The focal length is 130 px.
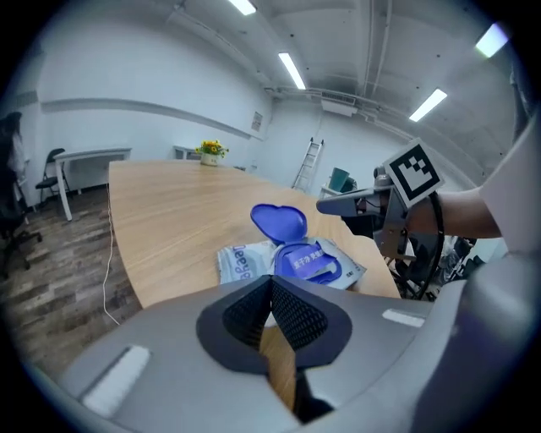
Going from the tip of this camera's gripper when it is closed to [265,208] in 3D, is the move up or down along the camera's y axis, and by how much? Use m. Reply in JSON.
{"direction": "up", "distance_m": 0.061}

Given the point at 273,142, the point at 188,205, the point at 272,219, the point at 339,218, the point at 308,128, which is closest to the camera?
the point at 272,219

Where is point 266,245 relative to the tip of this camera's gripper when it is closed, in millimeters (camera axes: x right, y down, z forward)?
(-12, -10, 58)

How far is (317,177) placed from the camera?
12.146 feet

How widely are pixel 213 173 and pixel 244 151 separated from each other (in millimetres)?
3745

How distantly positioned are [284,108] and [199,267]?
5.096 metres

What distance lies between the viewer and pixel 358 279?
183 mm

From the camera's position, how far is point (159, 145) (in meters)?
1.818

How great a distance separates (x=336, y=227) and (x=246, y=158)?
13.943ft

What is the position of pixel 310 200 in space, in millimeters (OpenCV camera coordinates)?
(205, -62, 623)

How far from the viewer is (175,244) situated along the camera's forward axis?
153 mm

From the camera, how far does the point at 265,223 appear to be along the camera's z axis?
191mm

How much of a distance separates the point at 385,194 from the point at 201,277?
9.99 inches

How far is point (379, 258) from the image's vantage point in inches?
10.48

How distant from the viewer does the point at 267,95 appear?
327.4cm

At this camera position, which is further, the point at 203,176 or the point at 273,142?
the point at 273,142

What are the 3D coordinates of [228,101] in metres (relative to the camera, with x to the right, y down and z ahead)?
(-1.015, -2.742, 2.464)

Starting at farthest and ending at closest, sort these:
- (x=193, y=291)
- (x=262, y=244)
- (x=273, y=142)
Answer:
(x=273, y=142) > (x=262, y=244) > (x=193, y=291)

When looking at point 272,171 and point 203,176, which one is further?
point 272,171

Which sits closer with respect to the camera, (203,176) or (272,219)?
(272,219)

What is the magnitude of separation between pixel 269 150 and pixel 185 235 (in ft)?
15.173

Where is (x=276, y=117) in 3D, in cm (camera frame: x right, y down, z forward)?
(24.0, -335.6, 383.1)

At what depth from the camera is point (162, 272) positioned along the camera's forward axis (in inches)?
4.36

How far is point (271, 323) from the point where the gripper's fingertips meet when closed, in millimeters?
67

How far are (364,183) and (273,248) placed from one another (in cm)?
412.4

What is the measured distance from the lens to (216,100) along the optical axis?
2.211 metres

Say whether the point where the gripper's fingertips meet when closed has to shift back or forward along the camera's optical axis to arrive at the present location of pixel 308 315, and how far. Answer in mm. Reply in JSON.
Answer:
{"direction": "back", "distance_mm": 49}
